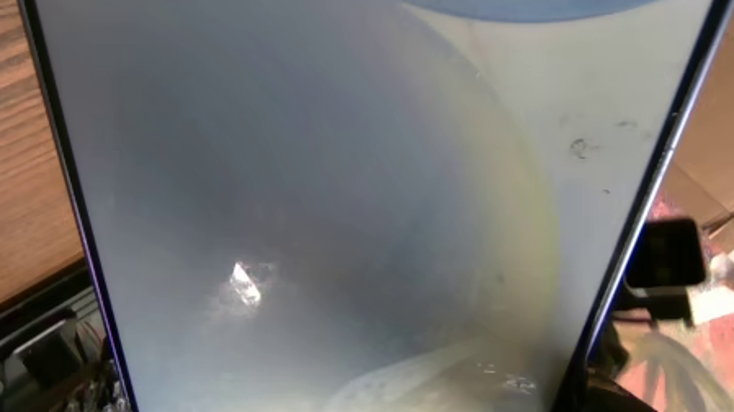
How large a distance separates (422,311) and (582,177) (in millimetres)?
29

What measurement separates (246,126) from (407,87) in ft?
0.067

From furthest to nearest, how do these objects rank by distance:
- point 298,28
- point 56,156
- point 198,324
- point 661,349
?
point 661,349, point 56,156, point 198,324, point 298,28

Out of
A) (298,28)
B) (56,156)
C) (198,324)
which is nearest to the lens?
(298,28)

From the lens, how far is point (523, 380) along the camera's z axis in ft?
0.279

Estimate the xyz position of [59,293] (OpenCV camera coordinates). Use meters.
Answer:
(-0.186, 0.053, 0.315)

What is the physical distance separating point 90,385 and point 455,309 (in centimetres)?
5.5

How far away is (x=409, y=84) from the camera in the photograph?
0.063 m

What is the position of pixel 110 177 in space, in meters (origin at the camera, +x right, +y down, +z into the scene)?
(-0.033, -0.004, 0.068)

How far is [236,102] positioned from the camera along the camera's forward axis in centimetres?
6.4

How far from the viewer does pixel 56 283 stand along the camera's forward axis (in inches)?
12.38

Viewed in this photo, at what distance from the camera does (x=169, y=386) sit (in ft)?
0.281

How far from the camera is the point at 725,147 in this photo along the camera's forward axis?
78.3cm

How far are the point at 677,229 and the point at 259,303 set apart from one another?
301mm

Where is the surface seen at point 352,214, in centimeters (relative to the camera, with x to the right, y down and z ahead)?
(-0.2, 0.1, 7.1)

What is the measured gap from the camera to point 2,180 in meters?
0.209

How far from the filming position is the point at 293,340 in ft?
0.270

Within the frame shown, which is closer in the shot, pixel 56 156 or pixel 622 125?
pixel 622 125

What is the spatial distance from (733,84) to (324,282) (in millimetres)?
857

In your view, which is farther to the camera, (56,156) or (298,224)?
(56,156)

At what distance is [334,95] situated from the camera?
0.209ft

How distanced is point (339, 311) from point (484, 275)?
22 mm
